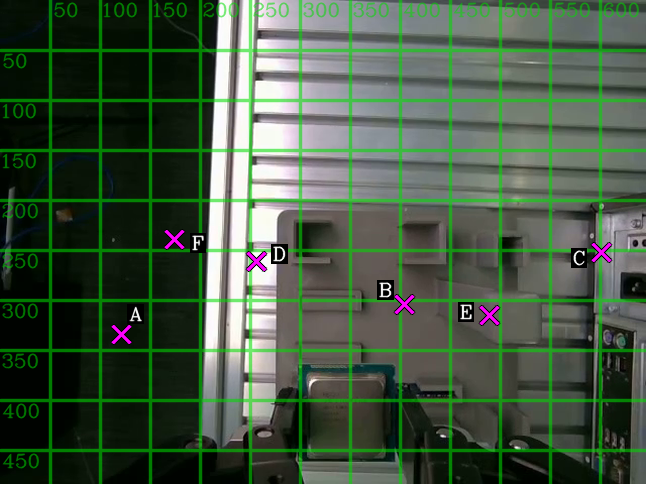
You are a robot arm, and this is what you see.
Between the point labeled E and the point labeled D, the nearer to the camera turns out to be the point labeled E.
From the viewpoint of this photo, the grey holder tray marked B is 358 millimetres away.
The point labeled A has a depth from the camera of 1198 millimetres.
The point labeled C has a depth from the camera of 358 millimetres.
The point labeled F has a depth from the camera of 1210 millimetres.
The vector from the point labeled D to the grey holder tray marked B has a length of 139 millimetres.
